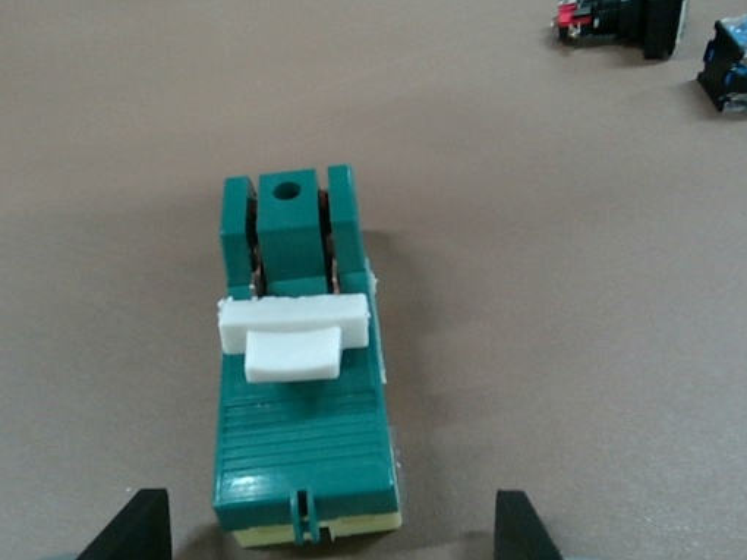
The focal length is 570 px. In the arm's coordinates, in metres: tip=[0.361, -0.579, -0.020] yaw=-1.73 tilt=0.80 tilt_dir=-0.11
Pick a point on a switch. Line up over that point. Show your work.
Switch: at (302, 392)
Going straight down, the gripper lands at: (332, 524)
Offset right in the picture ≈ -0.004 m
Offset up in the picture ≈ 0.020 m
Picture right, in the arm's axes = (cos(yaw), sin(yaw)) = (cos(-1.73), sin(-1.73)) = (-0.159, -0.987)
Picture up, in the arm's axes = (-sin(yaw), cos(yaw)) = (0.987, -0.159)
Move = offset right × picture right + offset up × picture up = -0.004 × (-0.159, -0.987) + 0.020 × (0.987, -0.159) = (0.020, 0.001) m
Target = tip + move = (0.361, -0.579) + (0.020, 0.001) = (0.381, -0.578) m
Distance to move = √(0.020² + 0.001²) = 0.02002 m
Lined up before moving (within 0.02 m)? 0.02002 ≥ 0.02, so no
